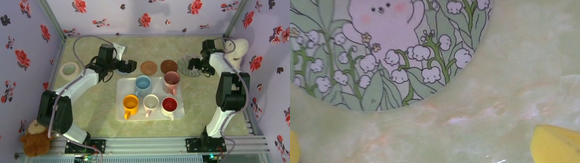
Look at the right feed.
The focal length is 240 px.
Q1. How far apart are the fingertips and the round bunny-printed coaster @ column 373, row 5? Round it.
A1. Around 11 centimetres

